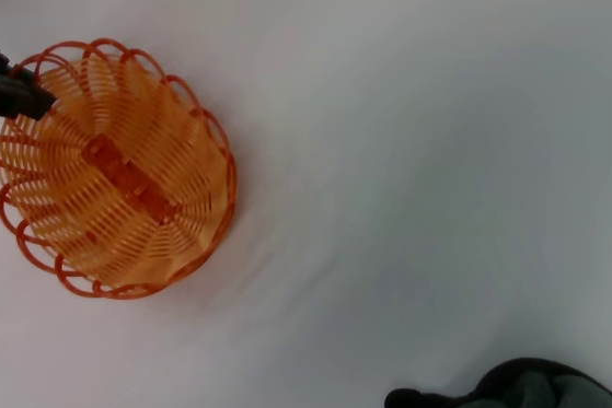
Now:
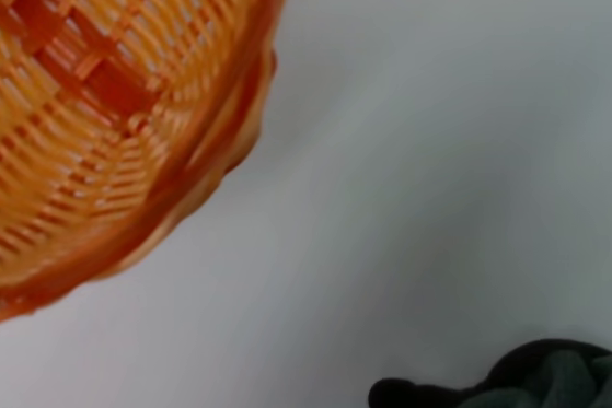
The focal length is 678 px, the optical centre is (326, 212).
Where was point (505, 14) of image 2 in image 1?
[474, 126]
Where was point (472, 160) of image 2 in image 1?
[449, 234]
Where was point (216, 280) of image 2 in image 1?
[263, 321]
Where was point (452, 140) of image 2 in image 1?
[435, 219]
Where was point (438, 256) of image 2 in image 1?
[424, 304]
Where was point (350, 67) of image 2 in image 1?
[360, 164]
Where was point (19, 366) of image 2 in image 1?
[122, 383]
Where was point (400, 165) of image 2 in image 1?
[397, 238]
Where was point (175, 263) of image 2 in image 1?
[234, 308]
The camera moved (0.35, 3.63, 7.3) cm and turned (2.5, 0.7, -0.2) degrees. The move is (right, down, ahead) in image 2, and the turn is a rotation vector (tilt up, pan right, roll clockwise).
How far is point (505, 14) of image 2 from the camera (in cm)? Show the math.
In image 1: (474, 126)
Lens distortion: small
Corrected for the turn = (474, 126) rotated by (-2.5, -0.7, 0.2) degrees = (465, 157)
Disparity in y = 157 - 14 = 143 px
Pixels from centre = 157 - 212 = -55 px
Depth = (focal length * move down - pixels from centre * move ahead) / disparity = (678 * 3.63 - (-55) * 7.3) / 143 = (2461.14 - (-401.5)) / 143 = 2862.64 / 143 = 20.0 cm
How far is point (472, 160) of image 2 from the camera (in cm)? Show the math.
In image 1: (449, 234)
Lens distortion: small
Corrected for the turn = (449, 234) rotated by (-2.5, -0.7, 0.2) degrees = (441, 264)
Disparity in y = 264 - 160 = 104 px
Pixels from centre = 264 - 212 = 52 px
Depth = (focal length * move down - pixels from centre * move ahead) / disparity = (678 * 3.63 - 52 * 7.3) / 104 = (2461.14 - 379.6) / 104 = 2081.54 / 104 = 20.0 cm
